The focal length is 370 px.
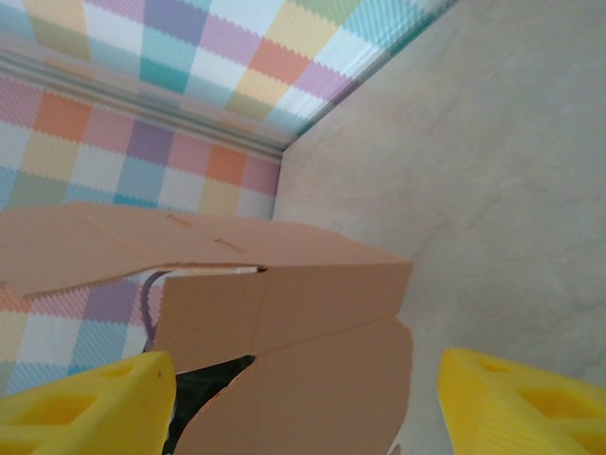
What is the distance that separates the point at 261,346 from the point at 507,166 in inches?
10.77

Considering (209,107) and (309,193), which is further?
(209,107)

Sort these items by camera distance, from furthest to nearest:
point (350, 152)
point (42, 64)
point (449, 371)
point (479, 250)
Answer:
point (42, 64) → point (350, 152) → point (479, 250) → point (449, 371)

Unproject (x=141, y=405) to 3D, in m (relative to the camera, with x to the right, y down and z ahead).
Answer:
(-0.033, 0.037, 0.077)

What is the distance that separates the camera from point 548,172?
0.283m

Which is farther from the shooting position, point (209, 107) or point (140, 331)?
point (209, 107)

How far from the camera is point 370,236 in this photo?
0.483 meters

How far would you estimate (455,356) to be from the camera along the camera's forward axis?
83mm

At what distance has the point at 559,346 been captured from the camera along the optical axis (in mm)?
249

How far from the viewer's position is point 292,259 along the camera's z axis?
0.569ft

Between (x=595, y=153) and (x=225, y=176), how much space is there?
74.4cm

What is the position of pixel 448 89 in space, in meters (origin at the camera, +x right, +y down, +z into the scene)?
(0.166, -0.154, 0.409)

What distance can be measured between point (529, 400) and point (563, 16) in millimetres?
355

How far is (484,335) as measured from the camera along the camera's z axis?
0.993 feet

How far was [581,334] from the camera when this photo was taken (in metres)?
0.239

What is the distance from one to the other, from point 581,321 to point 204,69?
2.199 ft

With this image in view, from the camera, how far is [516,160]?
311 mm

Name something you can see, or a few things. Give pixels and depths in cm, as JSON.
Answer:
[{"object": "box panels", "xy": [303, 313], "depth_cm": 17.5}]
